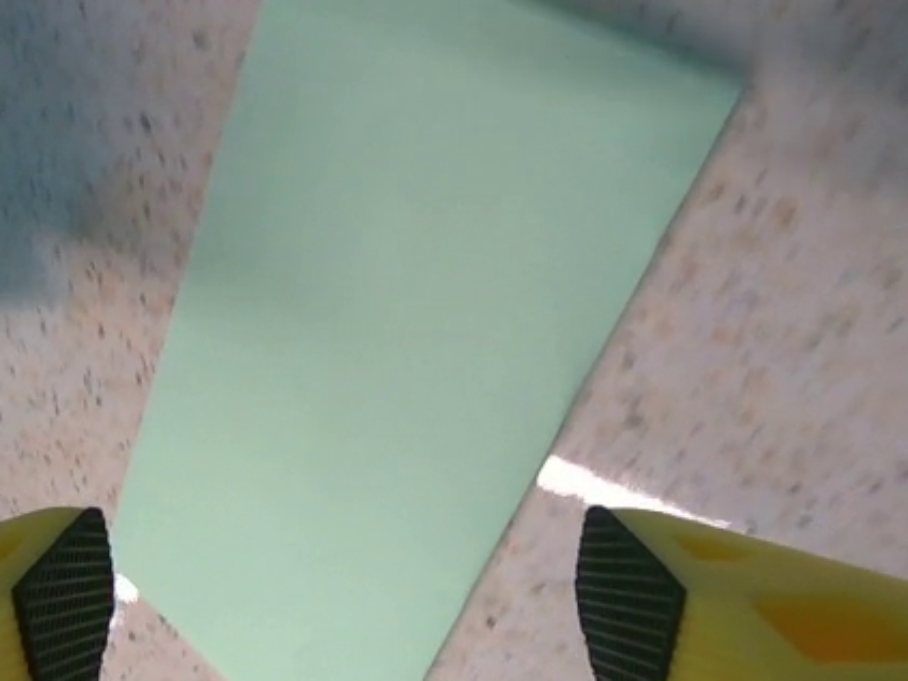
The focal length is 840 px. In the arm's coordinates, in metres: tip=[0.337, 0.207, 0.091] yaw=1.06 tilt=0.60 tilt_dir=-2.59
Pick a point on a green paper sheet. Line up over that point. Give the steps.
Green paper sheet: pixel (454, 164)
Going straight down, the gripper lands at: (559, 351)
Error right in the picture: about -0.022 m
Error up in the picture: about 0.036 m
Picture right, in the arm's axes = (cos(yaw), sin(yaw)) = (cos(1.06), sin(1.06)) = (0.489, 0.872)
Picture up, in the arm's axes = (-sin(yaw), cos(yaw)) = (-0.872, 0.489)
Move = error right * picture right + error up * picture up = -0.022 * (0.489, 0.872) + 0.036 * (-0.872, 0.489) = (-0.042, -0.002) m
Target = tip + move = (0.337, 0.207) + (-0.042, -0.002) = (0.295, 0.205) m
Length of the move = sqrt((-0.042)^2 + (-0.002)^2) = 0.042 m
Lined up before moving (within 0.02 m)? 0.042 >= 0.02, so no
